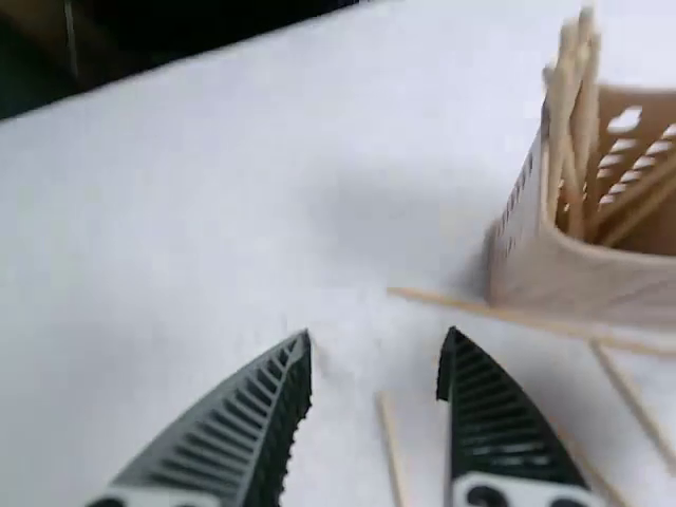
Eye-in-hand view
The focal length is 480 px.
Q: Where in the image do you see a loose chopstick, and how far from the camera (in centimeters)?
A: x=392, y=453, 30.1 cm
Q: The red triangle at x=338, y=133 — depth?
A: not in frame
